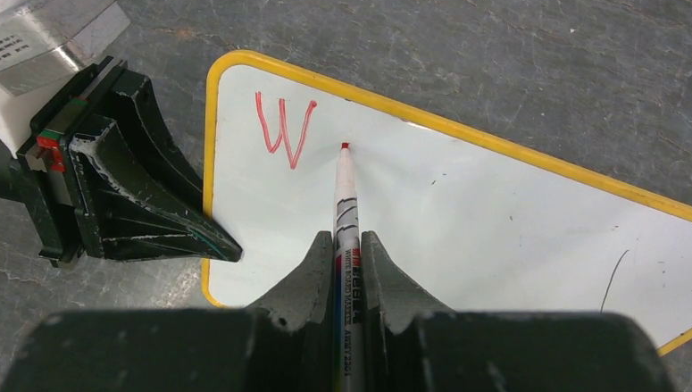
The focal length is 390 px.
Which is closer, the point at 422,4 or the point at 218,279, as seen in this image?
the point at 218,279

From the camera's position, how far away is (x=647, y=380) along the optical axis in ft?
0.097

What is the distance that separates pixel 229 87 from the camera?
0.184 metres

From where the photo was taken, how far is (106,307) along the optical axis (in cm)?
32.3

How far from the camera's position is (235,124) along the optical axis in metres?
0.197

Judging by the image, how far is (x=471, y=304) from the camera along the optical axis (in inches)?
9.60

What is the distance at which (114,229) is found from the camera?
0.725 feet

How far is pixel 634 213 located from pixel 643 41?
0.307 m

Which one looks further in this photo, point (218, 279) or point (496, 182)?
point (218, 279)

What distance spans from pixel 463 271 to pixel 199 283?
0.720ft

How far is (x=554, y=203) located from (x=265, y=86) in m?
0.150

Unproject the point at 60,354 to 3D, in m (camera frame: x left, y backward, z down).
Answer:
(0.023, -0.031, 0.013)

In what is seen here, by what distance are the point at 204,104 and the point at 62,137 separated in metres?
0.194

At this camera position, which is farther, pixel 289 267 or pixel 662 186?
pixel 662 186

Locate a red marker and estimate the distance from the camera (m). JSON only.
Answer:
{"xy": [345, 198], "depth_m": 0.146}

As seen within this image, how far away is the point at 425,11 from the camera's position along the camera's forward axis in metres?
0.374

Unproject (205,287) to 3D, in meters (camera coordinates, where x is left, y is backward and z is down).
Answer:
(0.106, -0.293, 0.070)

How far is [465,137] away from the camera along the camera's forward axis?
0.175 meters
